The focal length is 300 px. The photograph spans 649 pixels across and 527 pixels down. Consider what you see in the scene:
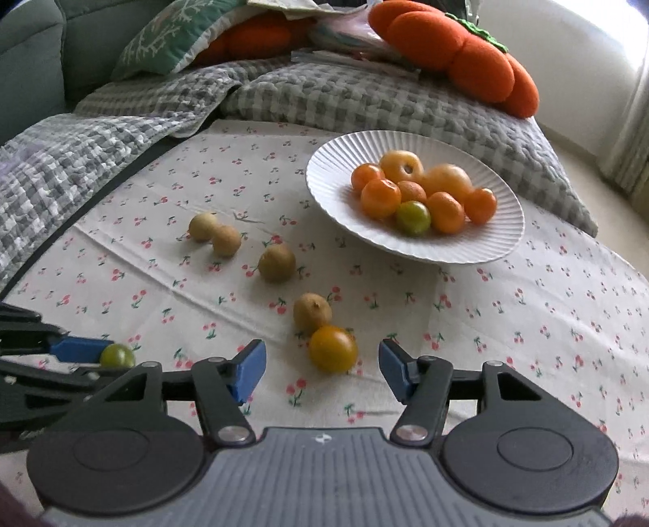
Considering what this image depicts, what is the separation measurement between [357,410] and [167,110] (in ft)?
1.652

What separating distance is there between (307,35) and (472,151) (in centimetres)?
49.7

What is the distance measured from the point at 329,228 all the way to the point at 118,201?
0.265 metres

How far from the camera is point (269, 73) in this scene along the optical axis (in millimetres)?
425

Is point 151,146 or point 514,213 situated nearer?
point 514,213

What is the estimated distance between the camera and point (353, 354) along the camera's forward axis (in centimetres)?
18.0

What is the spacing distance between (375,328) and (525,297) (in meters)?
0.159

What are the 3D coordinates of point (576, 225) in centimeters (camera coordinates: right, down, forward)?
(36.8, -7.3, 31.6)

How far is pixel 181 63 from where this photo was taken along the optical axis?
1.321 ft

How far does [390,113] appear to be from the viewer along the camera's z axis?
366mm

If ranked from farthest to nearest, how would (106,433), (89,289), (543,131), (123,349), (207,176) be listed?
(543,131), (207,176), (89,289), (123,349), (106,433)

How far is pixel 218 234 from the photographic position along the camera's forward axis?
241 millimetres

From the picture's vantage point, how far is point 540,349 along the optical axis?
0.669 feet

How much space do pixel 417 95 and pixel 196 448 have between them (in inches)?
18.72

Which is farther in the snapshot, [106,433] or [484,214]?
[484,214]

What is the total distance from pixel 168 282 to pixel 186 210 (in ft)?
0.316

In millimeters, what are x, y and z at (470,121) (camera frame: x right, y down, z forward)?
(208, -216, 346)

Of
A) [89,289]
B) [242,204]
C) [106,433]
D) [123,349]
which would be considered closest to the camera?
[106,433]

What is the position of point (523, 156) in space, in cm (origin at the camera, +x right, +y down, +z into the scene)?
(27.6, -16.4, 32.3)

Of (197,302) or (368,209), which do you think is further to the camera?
(368,209)

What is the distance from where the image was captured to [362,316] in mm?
219

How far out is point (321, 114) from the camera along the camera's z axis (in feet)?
1.292

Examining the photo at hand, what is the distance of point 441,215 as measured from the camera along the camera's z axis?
0.240 meters
